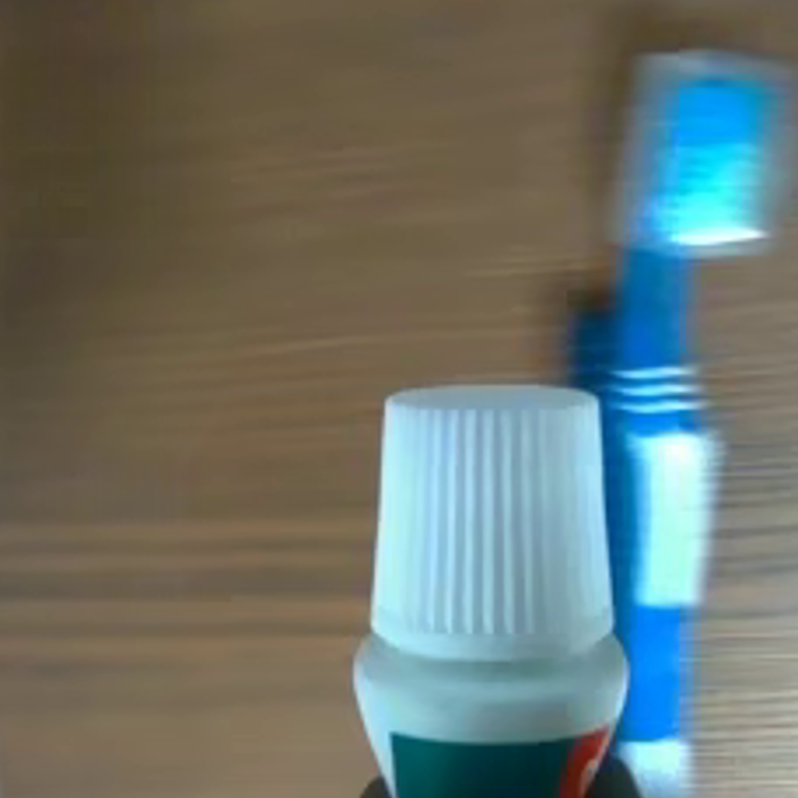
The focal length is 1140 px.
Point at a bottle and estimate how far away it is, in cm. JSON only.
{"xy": [491, 663], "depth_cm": 8.1}
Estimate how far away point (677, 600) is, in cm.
23.9
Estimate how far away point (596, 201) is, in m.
0.232
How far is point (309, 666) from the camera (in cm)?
26.2
